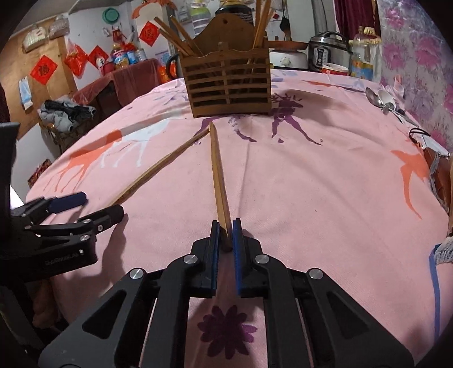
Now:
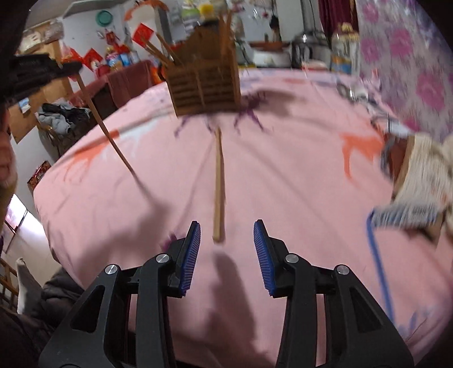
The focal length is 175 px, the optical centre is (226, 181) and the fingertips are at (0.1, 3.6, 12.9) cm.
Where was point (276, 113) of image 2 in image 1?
[316, 120]
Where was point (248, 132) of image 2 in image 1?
[291, 140]
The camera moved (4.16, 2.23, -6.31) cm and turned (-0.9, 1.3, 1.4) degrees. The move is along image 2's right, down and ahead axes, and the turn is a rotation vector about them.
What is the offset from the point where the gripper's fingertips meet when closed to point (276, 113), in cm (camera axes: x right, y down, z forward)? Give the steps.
In image 1: (316, 120)
Lens distortion: too large to triangulate
Depth by eye ~ 30.5 cm
Right of the camera ~ 9.4 cm
Down from the camera ~ -12.8 cm
From the fingertips = (right, down, depth) - fingertips = (9.4, -12.8, 30.5) - (0.1, 3.6, 12.9) = (9.3, -16.4, 17.6) cm
Between the fingers? no
